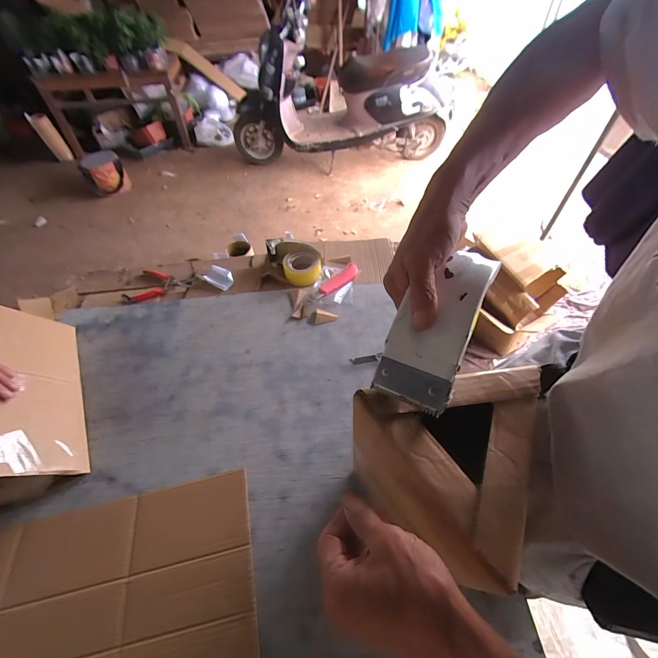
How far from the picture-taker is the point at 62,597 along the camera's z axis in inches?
20.09

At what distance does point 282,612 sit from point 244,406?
13.52 inches

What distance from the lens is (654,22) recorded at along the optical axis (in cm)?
25.2

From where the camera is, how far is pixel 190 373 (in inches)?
29.27

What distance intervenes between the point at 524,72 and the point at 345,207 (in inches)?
89.08

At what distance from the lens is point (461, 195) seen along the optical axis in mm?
299

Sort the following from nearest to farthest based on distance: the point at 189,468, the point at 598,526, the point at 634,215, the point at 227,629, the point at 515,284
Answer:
the point at 598,526 → the point at 227,629 → the point at 189,468 → the point at 634,215 → the point at 515,284

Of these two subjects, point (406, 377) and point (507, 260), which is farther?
point (507, 260)

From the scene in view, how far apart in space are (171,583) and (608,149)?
1637mm

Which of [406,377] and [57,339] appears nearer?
[406,377]

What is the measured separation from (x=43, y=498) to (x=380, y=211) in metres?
2.278

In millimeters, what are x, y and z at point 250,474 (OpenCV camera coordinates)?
(-144, 267, 610)

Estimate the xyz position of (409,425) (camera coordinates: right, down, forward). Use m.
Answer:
(0.074, 0.089, 0.307)

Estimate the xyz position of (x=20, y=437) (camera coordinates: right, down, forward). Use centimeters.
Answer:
(-52.3, 18.5, 56.6)

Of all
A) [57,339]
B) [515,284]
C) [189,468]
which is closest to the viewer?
[189,468]

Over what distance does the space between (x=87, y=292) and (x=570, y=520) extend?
44.97 inches

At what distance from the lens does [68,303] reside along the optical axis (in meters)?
1.867

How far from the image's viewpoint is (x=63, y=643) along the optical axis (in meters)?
0.478

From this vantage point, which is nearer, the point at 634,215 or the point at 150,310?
the point at 150,310

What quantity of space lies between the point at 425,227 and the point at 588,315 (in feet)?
5.892

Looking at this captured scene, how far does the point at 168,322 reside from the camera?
2.727 ft

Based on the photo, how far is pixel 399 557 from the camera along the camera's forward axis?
0.766 feet

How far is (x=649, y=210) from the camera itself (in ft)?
3.098
